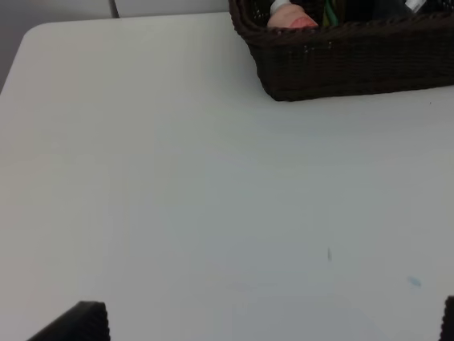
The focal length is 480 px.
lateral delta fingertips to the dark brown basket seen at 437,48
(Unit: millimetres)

right by 164 mm

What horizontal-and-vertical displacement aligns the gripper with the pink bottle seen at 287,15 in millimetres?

right by 25 mm, then up by 49 mm

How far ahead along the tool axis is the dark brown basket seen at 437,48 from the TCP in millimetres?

375 mm

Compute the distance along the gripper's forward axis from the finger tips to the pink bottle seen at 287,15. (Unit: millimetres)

419 mm

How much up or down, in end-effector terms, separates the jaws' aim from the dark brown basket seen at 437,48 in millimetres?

up by 22 mm

